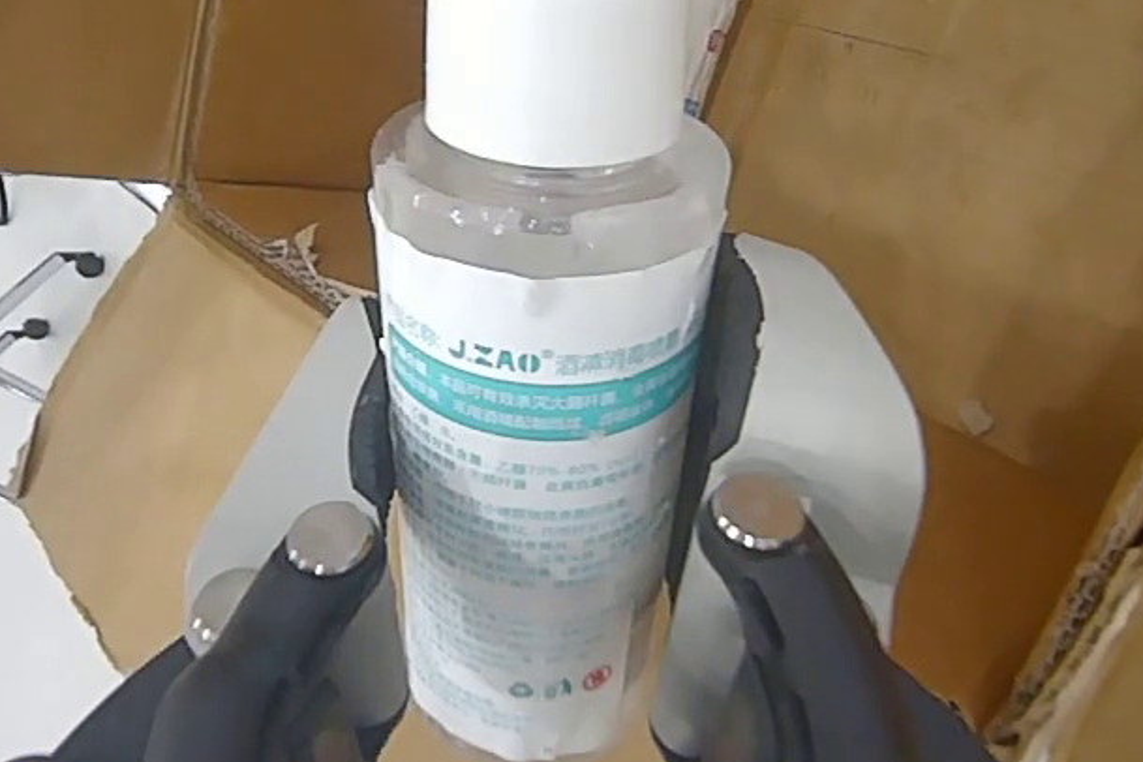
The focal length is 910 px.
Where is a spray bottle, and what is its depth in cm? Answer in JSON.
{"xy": [548, 207], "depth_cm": 8.4}
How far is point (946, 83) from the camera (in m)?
0.288
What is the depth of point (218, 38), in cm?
30.7
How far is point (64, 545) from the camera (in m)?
0.289
